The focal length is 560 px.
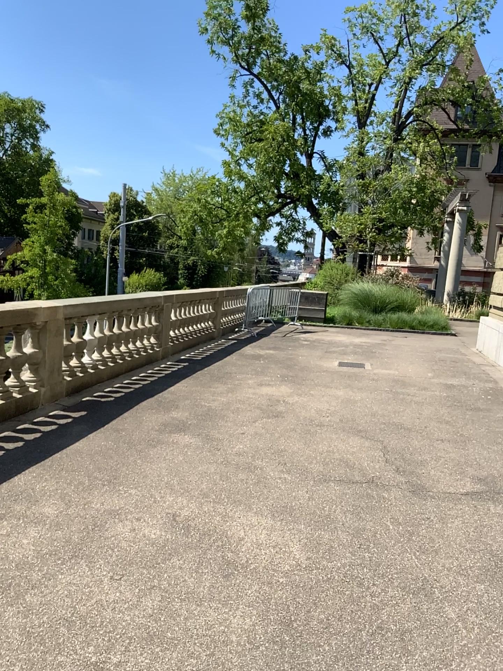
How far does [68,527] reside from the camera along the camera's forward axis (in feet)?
10.7

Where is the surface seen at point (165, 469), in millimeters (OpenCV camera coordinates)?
(-649, 1071, 4254)

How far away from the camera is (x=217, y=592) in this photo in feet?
8.75

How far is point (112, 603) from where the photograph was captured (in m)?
2.56

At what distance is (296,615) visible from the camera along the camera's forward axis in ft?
8.18

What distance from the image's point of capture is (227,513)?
357 centimetres

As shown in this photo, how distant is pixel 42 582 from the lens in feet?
9.02

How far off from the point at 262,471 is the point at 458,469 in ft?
4.86

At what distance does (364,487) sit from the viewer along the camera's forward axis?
3.93 meters

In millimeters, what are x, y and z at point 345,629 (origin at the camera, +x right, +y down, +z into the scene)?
(414, 1307, 2432)

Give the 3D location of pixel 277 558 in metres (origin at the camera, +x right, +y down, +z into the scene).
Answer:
(0.15, 1.23, 3.00)

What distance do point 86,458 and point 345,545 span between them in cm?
210

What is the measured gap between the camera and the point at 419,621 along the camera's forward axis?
2.53 metres

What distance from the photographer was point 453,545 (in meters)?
3.17

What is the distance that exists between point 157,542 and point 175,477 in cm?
98
